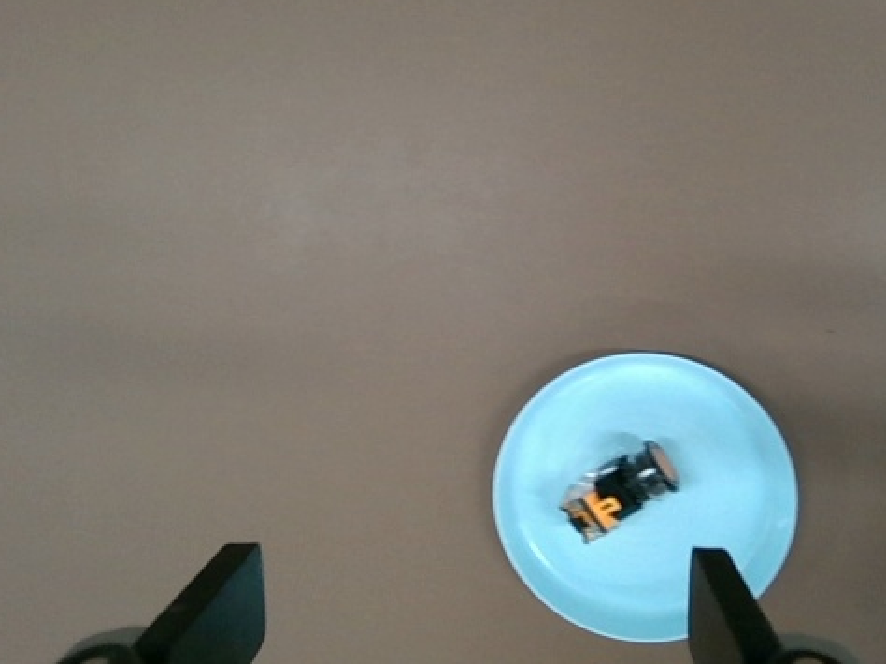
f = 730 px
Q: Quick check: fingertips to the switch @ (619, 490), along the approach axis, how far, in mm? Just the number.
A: 259
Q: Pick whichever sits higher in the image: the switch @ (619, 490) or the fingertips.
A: the switch @ (619, 490)
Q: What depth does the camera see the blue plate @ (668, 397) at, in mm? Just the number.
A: 449
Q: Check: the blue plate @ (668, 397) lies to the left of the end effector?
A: no
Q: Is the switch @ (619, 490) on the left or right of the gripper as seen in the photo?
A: right
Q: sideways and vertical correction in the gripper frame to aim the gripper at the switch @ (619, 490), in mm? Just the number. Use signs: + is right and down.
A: 68, 66
